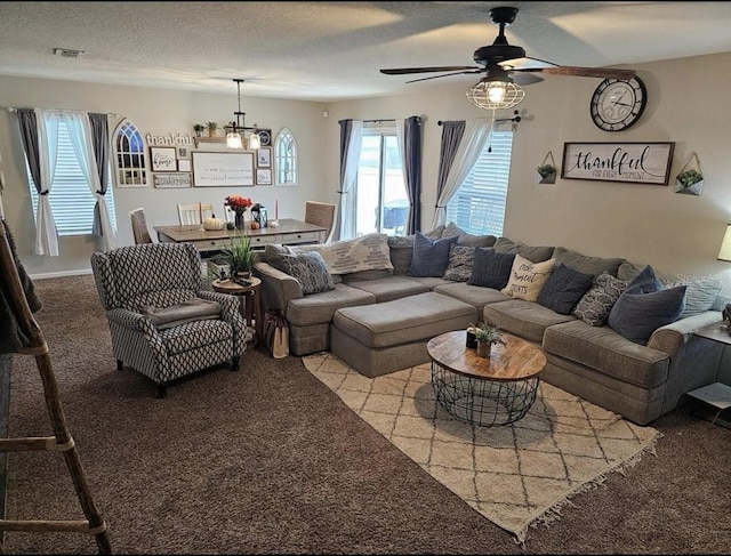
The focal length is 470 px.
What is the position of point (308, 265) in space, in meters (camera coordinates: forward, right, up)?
(4.37, -0.52, 0.12)

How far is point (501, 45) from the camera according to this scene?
8.18 ft

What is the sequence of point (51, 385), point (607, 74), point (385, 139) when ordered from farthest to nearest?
1. point (385, 139)
2. point (607, 74)
3. point (51, 385)

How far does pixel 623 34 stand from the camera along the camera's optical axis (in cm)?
288

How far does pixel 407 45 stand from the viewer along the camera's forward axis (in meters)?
3.27

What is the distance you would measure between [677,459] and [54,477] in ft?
11.6

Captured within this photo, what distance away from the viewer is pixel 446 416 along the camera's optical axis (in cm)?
323

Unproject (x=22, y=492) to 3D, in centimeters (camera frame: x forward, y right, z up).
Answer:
(238, -174, -109)

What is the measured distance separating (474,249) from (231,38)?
3035mm

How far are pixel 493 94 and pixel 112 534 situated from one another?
9.41ft

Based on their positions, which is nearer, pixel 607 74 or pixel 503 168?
pixel 607 74

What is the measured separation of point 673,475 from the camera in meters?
2.67

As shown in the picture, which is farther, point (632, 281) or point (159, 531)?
point (632, 281)

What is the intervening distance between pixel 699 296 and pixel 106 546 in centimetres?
397

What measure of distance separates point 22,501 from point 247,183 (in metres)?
5.75

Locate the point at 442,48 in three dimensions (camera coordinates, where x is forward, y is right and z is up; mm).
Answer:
(3361, 550, 1639)

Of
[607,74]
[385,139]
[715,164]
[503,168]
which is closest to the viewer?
[607,74]

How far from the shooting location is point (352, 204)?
7.73 meters

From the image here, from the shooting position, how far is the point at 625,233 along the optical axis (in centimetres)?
412

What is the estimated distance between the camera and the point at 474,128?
530cm

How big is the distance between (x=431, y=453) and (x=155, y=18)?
295 centimetres

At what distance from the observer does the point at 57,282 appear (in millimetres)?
6059
